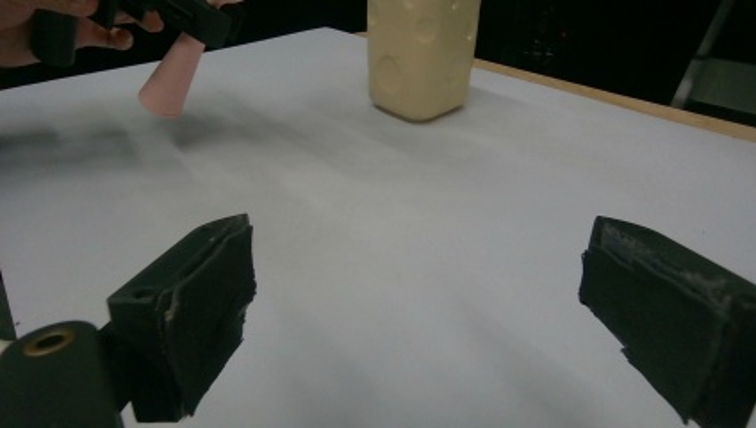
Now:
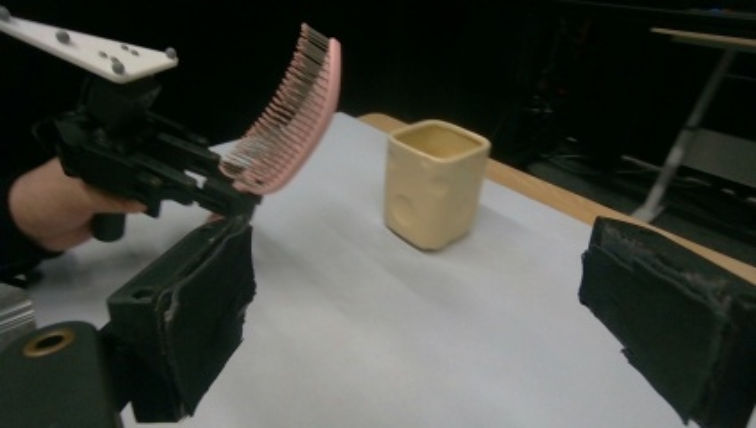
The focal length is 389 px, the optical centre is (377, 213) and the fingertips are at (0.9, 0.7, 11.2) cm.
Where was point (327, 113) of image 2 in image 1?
out of view
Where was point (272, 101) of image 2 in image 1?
out of view
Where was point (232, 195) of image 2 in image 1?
[203, 5]
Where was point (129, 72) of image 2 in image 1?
out of view
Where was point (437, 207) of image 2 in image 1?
[425, 58]
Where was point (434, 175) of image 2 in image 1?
[419, 17]
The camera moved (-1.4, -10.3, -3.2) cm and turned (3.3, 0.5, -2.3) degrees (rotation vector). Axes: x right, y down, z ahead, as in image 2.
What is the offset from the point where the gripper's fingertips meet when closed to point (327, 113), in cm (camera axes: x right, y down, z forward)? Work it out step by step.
In image 1: out of view, so can't triangulate
Depth ≈ 23.9 cm
Right of the camera = (x − centre x) × depth ÷ focal length = (327 − 377) × 23.9 ÷ 389 = -3.1 cm
Down from the camera = (y − centre y) × depth ÷ focal length = (113 − 213) × 23.9 ÷ 389 = -6.1 cm
From the fingertips = (right, down, depth) − fingertips = (-3.1, -6.1, 23.9) − (0.9, 0.7, 11.2) = (-4.0, -6.8, 12.7) cm
Between the fingers? no
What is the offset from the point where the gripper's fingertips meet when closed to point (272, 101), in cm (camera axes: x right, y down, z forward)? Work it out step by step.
In image 1: out of view, so can't triangulate
Depth ≈ 27.4 cm
Right of the camera = (x − centre x) × depth ÷ focal length = (272 − 377) × 27.4 ÷ 389 = -7.4 cm
Down from the camera = (y − centre y) × depth ÷ focal length = (101 − 213) × 27.4 ÷ 389 = -7.9 cm
From the fingertips = (right, down, depth) − fingertips = (-7.4, -7.9, 27.4) − (0.9, 0.7, 11.2) = (-8.3, -8.6, 16.2) cm
Between the fingers? no
